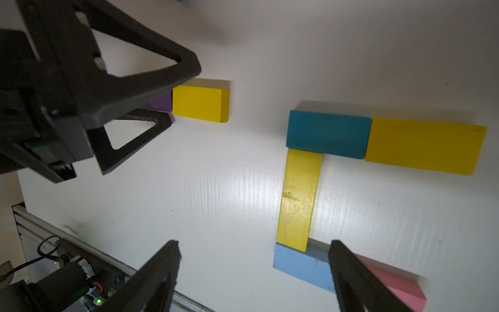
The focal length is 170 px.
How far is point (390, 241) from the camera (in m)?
0.148
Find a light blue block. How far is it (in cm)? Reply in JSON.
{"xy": [300, 264], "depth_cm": 16.5}
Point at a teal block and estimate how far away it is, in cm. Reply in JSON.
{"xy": [326, 134], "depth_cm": 13.8}
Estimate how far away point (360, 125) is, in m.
0.129
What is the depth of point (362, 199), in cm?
15.0
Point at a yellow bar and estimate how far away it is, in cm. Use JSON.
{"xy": [297, 200], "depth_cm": 15.9}
